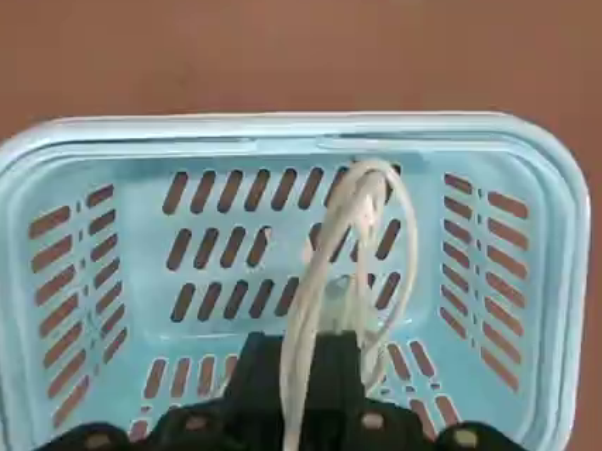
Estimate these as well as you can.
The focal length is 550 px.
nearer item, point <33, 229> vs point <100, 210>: point <33, 229>
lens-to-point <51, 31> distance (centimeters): 40.8
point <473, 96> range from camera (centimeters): 44.0
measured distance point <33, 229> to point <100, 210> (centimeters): 9.8
